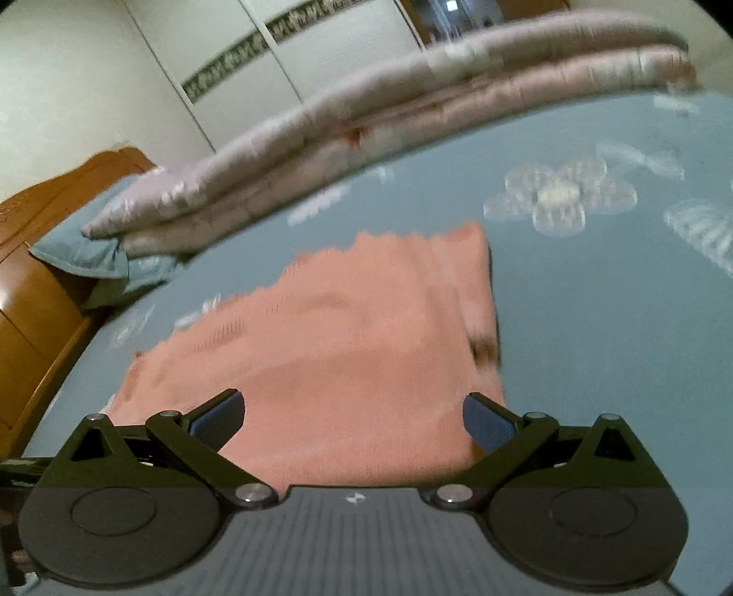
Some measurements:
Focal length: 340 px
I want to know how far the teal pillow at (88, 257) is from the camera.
The depth is 78.9 cm.

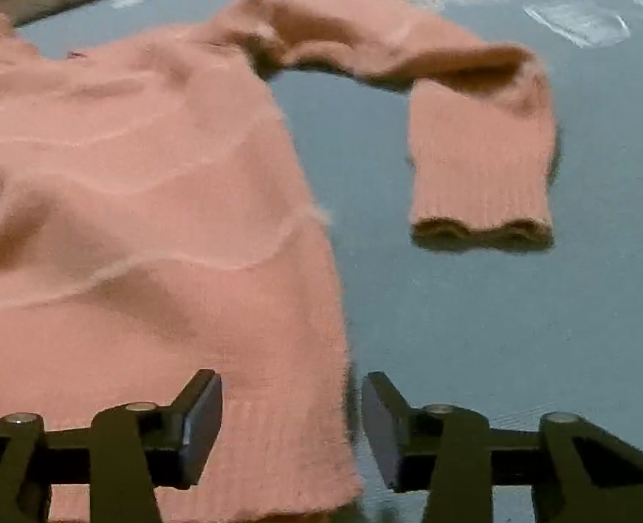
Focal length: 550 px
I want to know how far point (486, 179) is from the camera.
The depth is 27.5 cm.

